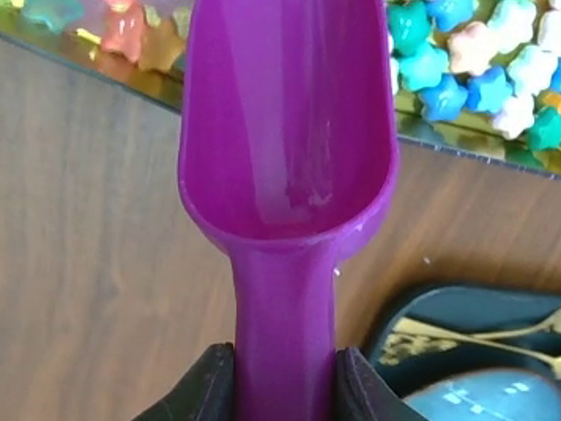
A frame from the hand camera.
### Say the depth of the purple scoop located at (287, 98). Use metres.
0.159

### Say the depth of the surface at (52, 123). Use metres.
0.271

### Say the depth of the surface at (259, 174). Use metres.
0.154

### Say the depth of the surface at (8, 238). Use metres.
0.290

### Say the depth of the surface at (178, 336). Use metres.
0.348

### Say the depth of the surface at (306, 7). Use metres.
0.165

